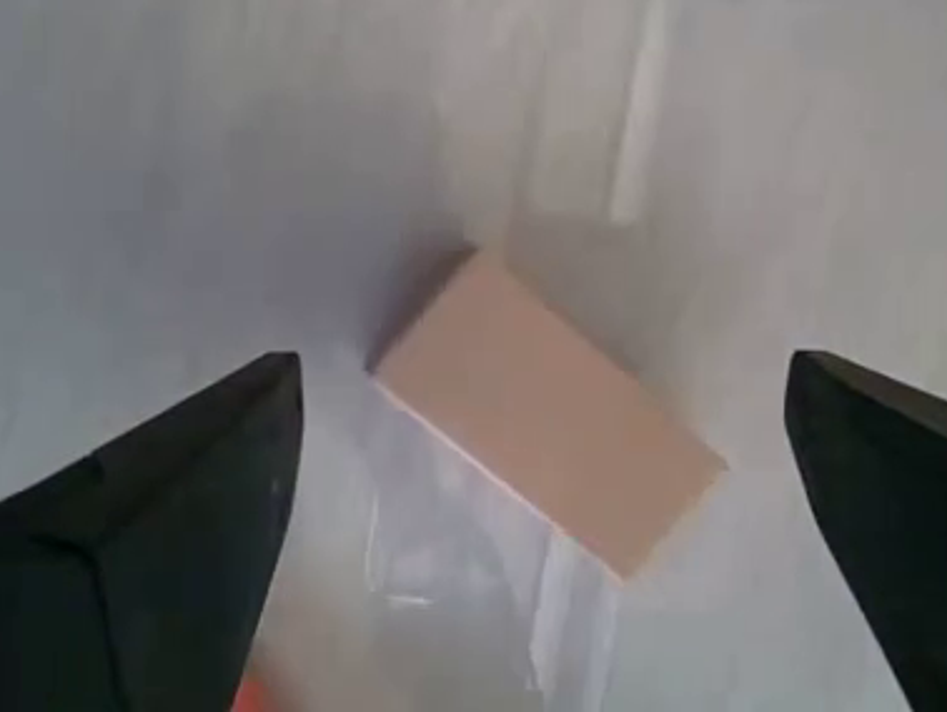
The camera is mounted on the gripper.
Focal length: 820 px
(1) what's the in-plane offset to the plain wood rectangular block from the tool tip's line
Solution: Slide 0.004 meters to the right and 0.019 meters down.
(2) Looking at this photo, what's the depth of the plain wood rectangular block?
Solution: Around 0.143 meters.
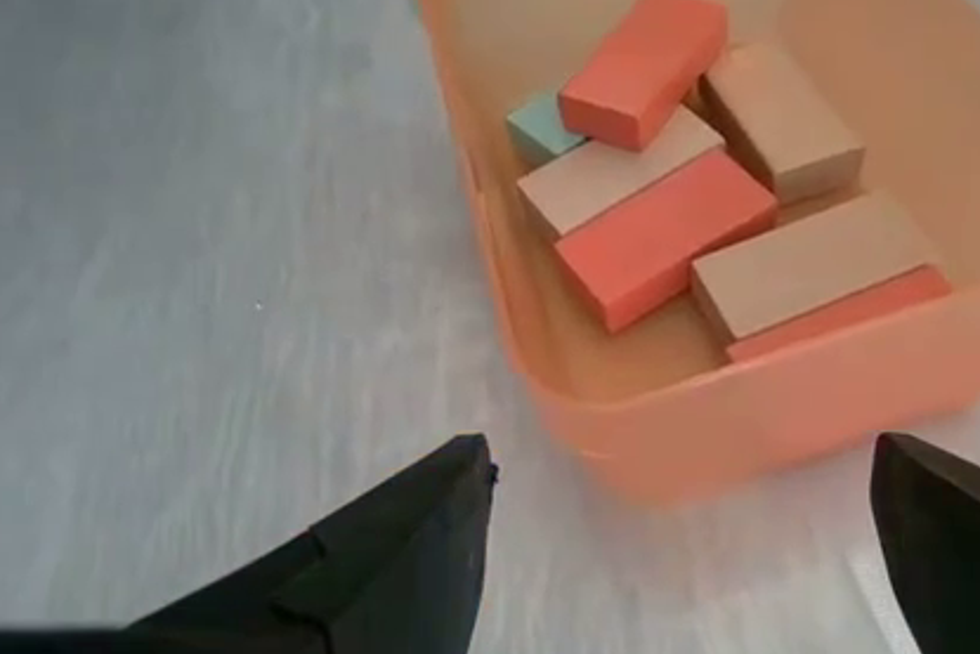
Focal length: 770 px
(3) Looking at this photo, what's the depth of the orange plastic tray at pixel (839, 393)?
Solution: Around 0.156 meters.
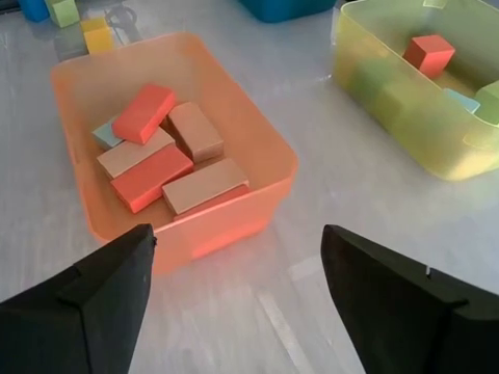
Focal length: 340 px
(4) Looking at this photo, what's the depth of the orange tray at pixel (173, 156)?
Solution: Around 0.272 meters.
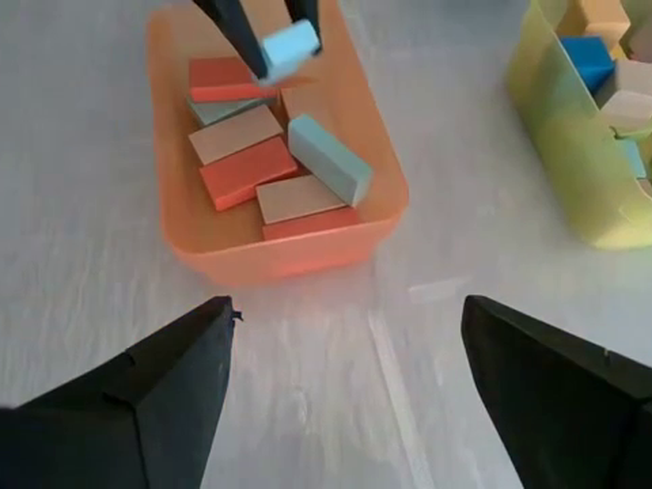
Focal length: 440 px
(5) Looking at this photo, what's the depth of the orange tray at pixel (275, 245)?
Solution: Around 0.217 meters.
